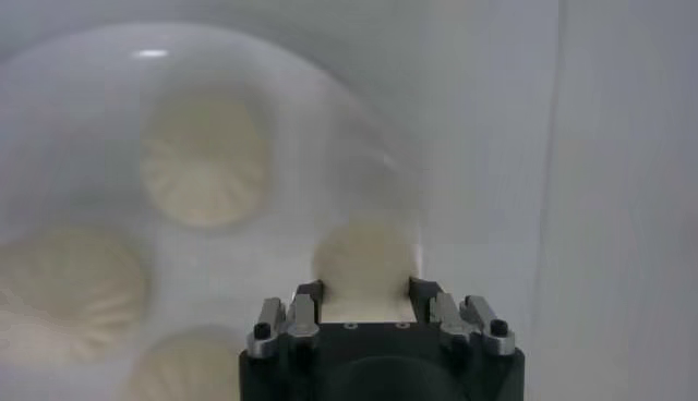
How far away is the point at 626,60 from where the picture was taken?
0.391 meters

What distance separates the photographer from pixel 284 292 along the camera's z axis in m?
0.271

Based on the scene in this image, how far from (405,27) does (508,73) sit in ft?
0.382

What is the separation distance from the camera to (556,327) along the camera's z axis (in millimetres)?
384

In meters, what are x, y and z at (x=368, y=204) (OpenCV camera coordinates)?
(0.013, -0.002, 0.278)

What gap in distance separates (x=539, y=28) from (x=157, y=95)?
0.349 meters

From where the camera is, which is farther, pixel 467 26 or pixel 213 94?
pixel 467 26

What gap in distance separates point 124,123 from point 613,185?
18.59 inches

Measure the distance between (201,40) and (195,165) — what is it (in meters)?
0.078

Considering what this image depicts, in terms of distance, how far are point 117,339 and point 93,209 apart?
8.6cm

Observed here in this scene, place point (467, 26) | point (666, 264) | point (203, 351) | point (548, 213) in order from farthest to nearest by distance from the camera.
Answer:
point (666, 264), point (548, 213), point (467, 26), point (203, 351)

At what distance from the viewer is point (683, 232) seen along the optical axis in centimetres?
44.9

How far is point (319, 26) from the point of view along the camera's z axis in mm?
271

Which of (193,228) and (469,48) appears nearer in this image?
(193,228)

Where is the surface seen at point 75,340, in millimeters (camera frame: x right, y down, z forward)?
(-174, 84, 223)

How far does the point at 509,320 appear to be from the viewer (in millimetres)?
369

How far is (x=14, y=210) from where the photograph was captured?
205 mm

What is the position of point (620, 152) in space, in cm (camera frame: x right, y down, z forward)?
(30.2, -6.2, 40.0)

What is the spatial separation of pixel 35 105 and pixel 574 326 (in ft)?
1.646

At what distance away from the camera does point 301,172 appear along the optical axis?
0.266m

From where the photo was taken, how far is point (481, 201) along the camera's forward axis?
0.341 m

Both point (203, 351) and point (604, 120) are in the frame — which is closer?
point (203, 351)

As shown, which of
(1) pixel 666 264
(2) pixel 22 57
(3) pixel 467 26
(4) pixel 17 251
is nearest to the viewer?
(2) pixel 22 57
